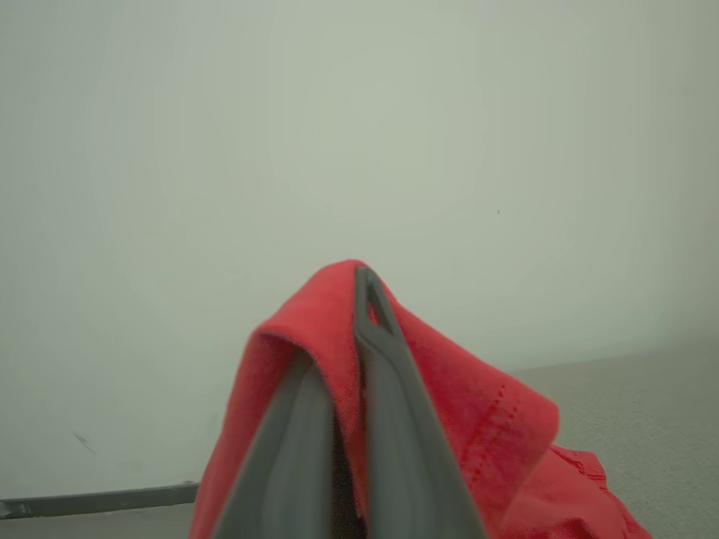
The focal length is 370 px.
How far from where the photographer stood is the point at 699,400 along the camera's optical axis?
1.587 feet

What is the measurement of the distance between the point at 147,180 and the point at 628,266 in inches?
37.80

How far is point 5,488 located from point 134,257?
60.8 cm

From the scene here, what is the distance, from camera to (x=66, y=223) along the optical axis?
2.065ft

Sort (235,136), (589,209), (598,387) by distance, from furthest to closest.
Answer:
(589,209) > (235,136) > (598,387)

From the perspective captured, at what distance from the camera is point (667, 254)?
0.819 m

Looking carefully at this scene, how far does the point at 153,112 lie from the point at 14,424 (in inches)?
27.01

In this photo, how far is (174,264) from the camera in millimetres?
672

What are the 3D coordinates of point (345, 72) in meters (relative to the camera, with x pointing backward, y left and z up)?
(-0.647, 0.024, 0.328)

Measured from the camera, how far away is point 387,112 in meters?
0.670

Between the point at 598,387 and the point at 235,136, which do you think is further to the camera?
the point at 235,136

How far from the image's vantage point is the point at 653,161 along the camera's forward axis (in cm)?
76.5

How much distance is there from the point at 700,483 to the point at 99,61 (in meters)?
0.951

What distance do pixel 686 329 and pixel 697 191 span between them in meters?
0.311

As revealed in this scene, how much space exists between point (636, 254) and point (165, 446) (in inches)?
42.33

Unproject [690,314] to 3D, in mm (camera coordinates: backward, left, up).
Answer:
(-864, -749, -103)

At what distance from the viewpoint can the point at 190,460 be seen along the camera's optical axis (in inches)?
29.80

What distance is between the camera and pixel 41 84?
0.576 meters

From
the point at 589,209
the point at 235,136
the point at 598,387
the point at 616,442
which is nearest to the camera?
the point at 616,442

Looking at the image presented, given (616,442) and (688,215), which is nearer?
(616,442)

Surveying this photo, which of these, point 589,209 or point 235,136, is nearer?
point 235,136

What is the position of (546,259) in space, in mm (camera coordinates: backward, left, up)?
(-779, -376, 19)

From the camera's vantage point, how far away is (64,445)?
2.296 ft
